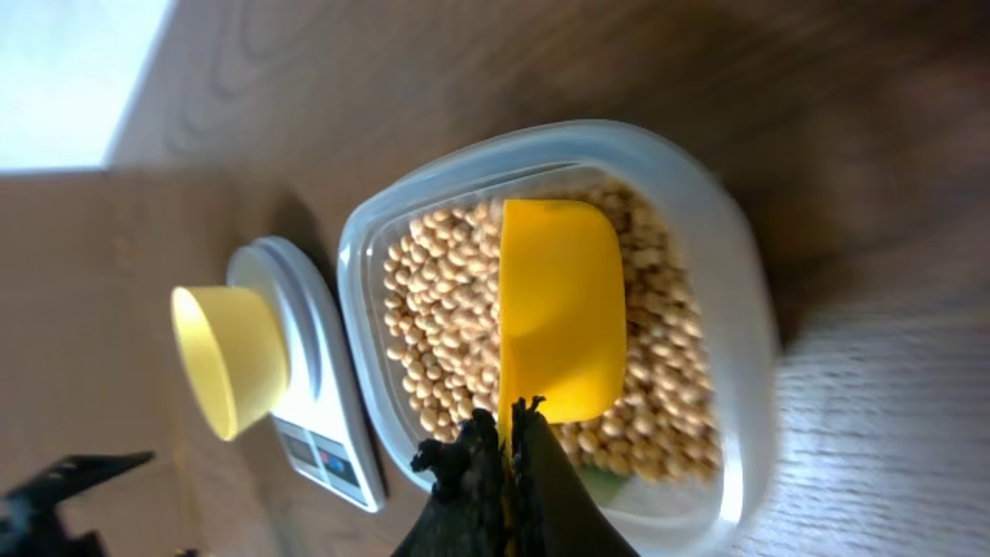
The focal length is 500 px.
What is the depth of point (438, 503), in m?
0.067
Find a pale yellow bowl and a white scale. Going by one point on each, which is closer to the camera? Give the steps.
Pale yellow bowl: pixel (225, 324), depth ~ 34.4 cm
White scale: pixel (317, 416), depth ~ 39.6 cm
Compare the depths: 34.4 < 39.6
Closer to the camera: pale yellow bowl
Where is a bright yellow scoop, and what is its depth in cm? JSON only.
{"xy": [562, 299], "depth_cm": 12.2}
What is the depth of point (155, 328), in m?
0.926
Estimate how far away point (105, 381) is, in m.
0.963
